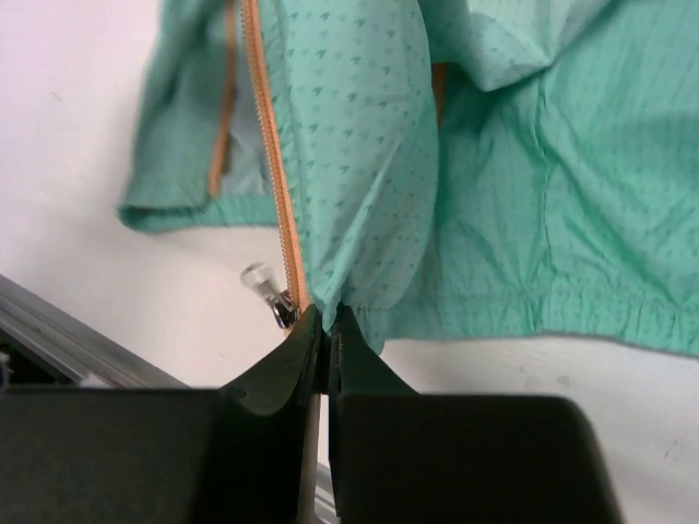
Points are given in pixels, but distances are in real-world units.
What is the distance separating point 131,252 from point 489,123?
308 mm

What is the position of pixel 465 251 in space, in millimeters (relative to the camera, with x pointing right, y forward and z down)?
(62, 227, -9)

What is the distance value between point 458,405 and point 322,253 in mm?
98

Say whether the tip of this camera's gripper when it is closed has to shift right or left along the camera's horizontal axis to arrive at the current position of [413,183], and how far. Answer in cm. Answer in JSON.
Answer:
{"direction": "right", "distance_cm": 2.8}

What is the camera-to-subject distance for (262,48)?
0.437 feet

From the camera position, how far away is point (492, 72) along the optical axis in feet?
0.660

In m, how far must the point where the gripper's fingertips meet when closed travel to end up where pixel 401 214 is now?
0.043

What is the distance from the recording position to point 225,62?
0.311 meters

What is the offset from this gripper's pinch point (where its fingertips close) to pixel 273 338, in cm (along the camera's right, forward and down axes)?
(-4.6, 14.5, 3.2)

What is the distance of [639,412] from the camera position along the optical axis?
0.193m

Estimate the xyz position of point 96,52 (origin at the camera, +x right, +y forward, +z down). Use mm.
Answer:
(-241, 402, -205)

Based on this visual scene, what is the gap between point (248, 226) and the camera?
1.006 feet

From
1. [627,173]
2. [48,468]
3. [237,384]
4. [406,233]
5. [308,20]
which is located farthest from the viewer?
[627,173]

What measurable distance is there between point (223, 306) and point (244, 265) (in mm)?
36

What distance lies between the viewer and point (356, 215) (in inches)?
5.22

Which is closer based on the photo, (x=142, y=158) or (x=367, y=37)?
(x=367, y=37)

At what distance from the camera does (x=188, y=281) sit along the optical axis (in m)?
0.336

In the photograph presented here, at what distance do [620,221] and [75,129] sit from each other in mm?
467

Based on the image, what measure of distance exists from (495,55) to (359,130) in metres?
0.114

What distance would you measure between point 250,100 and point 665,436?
1.017 feet

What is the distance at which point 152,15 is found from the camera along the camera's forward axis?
36.4 cm

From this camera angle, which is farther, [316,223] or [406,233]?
[406,233]

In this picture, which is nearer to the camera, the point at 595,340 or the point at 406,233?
the point at 406,233

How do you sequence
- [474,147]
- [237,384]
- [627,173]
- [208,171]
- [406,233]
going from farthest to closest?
1. [208,171]
2. [474,147]
3. [627,173]
4. [406,233]
5. [237,384]

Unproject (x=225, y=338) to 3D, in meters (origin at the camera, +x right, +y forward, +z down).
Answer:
(-0.092, 0.316, 0.052)

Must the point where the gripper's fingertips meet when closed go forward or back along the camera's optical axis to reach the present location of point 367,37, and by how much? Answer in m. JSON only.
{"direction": "back", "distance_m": 0.024}

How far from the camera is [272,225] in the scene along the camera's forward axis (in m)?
0.293
